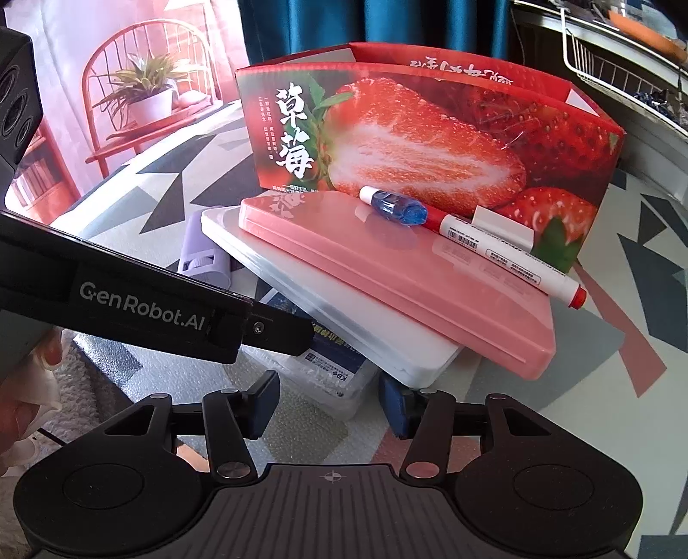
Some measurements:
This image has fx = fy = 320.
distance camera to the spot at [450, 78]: 15 cm.
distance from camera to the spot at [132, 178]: 40 cm.
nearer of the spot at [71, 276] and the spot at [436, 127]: The spot at [71, 276].
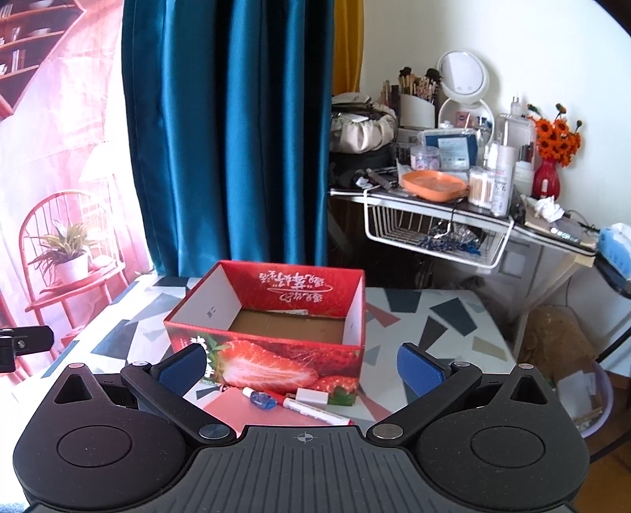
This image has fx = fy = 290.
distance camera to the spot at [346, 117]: 66 cm.
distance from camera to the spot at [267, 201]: 70 cm.
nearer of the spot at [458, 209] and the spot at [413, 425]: The spot at [413, 425].
